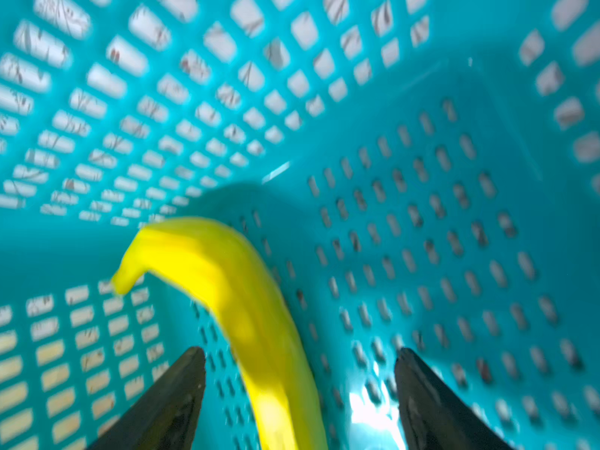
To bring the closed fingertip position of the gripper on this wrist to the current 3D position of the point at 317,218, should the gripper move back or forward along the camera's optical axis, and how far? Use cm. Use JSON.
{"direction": "forward", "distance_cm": 2.5}

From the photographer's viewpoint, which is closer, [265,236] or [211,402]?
[265,236]

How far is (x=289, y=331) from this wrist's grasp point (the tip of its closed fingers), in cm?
1.7

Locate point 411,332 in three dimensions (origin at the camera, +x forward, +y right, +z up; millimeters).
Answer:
(106, 46, -42)

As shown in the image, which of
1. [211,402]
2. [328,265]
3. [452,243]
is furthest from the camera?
[211,402]

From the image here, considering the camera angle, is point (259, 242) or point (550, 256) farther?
point (259, 242)

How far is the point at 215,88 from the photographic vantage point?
81mm

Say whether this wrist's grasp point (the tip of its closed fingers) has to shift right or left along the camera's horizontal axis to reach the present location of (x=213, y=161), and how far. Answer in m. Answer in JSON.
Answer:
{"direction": "left", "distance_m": 0.038}

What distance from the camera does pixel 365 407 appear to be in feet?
0.379

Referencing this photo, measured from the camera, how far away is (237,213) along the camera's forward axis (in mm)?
140

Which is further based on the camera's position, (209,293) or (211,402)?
(211,402)

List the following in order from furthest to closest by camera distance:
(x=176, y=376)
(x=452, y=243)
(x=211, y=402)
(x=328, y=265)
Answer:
(x=211, y=402)
(x=328, y=265)
(x=452, y=243)
(x=176, y=376)

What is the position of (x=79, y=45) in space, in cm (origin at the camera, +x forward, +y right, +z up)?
(6.2, -5.5, 4.2)

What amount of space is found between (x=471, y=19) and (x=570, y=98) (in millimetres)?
36

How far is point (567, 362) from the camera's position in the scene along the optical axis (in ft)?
0.282

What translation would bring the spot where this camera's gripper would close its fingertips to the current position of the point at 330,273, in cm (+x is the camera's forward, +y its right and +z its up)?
(2.3, 1.5, 2.7)

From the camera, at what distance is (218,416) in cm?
15.2

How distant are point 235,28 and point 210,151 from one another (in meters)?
0.048

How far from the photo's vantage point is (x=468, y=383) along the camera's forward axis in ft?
0.324

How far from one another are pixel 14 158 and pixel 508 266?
6.92 inches

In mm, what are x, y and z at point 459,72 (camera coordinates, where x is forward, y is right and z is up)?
(92, 60, 53)

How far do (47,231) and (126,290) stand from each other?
4.3 centimetres

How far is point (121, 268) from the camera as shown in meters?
0.126

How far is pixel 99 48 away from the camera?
0.064 meters

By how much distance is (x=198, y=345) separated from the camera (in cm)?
15.6

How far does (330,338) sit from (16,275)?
5.75 inches

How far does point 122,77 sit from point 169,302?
127mm
